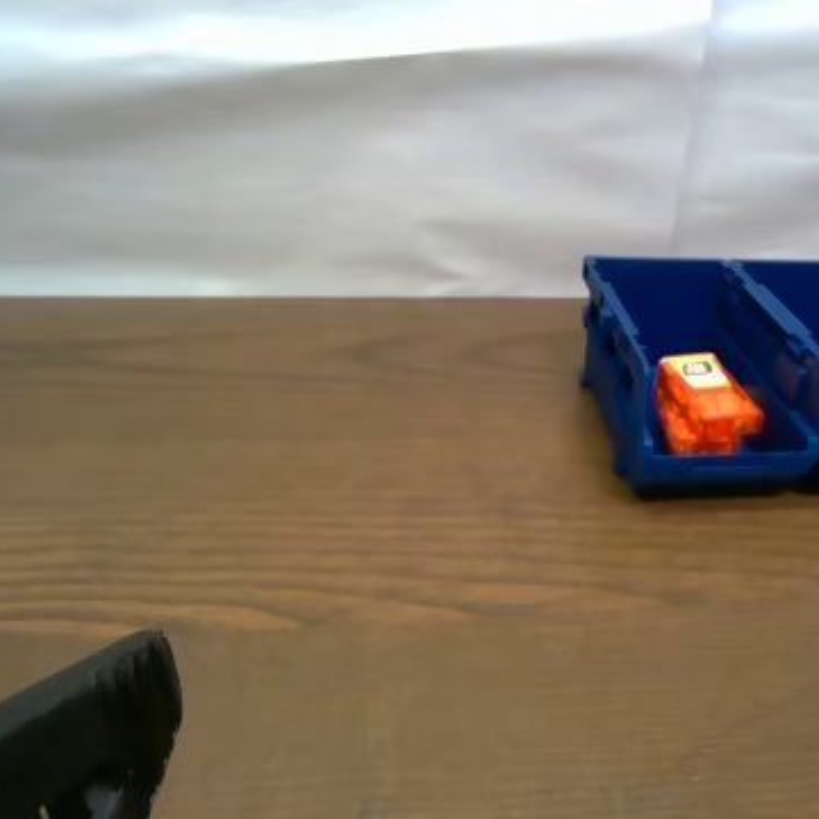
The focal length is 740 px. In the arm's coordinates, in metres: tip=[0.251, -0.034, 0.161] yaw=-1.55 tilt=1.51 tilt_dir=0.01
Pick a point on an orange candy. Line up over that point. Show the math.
Orange candy: pixel (708, 410)
Spot straight below the gripper: below the image
Error right in the image ≈ 0.093 m
Error up in the image ≈ 0.284 m
Image right, in the arm's axes = (cos(yaw), sin(yaw)) = (cos(-1.55), sin(-1.55)) = (0.021, -1.000)
Image up, in the arm's axes = (-sin(yaw), cos(yaw)) = (1.000, 0.021)
Move = error right · image right + error up · image up = 0.093 · (0.021, -1.000) + 0.284 · (1.000, 0.021) = (0.286, -0.087) m
New position = tip + move = (0.251, -0.034) + (0.286, -0.087) = (0.537, -0.121) m
Length of the move = √(0.286² + (-0.087)²) = 0.299 m
Already lined up (within 0.02 m)? 0.299 ≥ 0.02, so no
